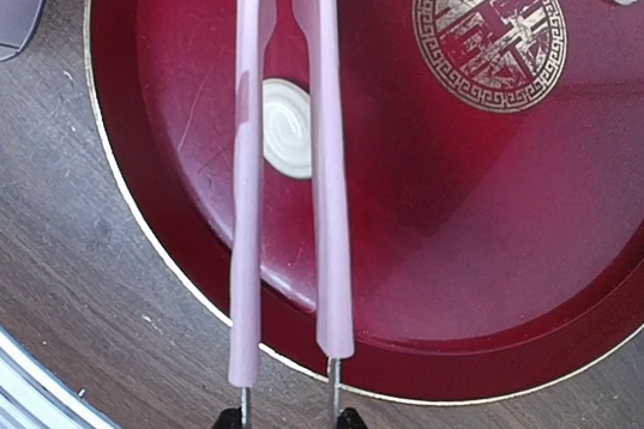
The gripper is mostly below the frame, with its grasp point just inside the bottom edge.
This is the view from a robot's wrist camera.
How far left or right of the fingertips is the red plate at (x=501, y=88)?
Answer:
8.3 centimeters right.
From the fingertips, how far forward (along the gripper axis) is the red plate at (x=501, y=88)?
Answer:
8.3 centimeters.
